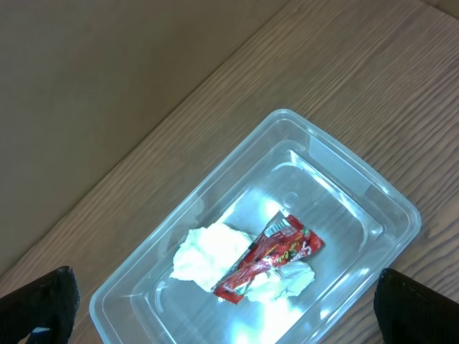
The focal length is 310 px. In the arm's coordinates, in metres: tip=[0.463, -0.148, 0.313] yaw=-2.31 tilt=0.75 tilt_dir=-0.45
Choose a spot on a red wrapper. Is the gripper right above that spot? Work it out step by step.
Red wrapper: pixel (286, 243)
Where the gripper would land: (288, 267)
Gap right in the picture ≈ -0.002 m
Gap up in the picture ≈ 0.027 m
Picture right, in the arm's axes = (cos(yaw), sin(yaw)) = (cos(-2.31), sin(-2.31)) = (-0.674, -0.739)
Picture up, in the arm's axes = (-sin(yaw), cos(yaw)) = (0.739, -0.674)
Move = gap right × picture right + gap up × picture up = -0.002 × (-0.674, -0.739) + 0.027 × (0.739, -0.674) = (0.021, -0.017) m
Target = tip + move = (0.463, -0.148) + (0.021, -0.017) = (0.484, -0.165) m
Length of the move = √(0.021² + (-0.017)²) = 0.027 m
Lined up (within 0.02 m)? 0.027 ≥ 0.02, so no
